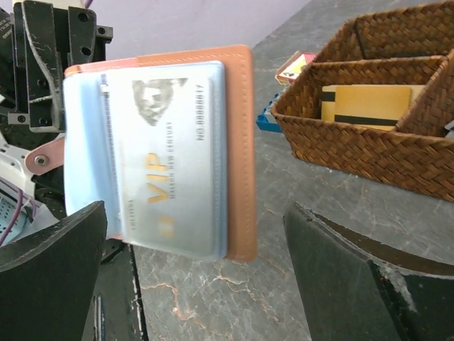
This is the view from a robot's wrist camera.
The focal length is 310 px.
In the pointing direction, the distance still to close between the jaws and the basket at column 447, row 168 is 3 in.
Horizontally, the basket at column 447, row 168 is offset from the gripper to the right.
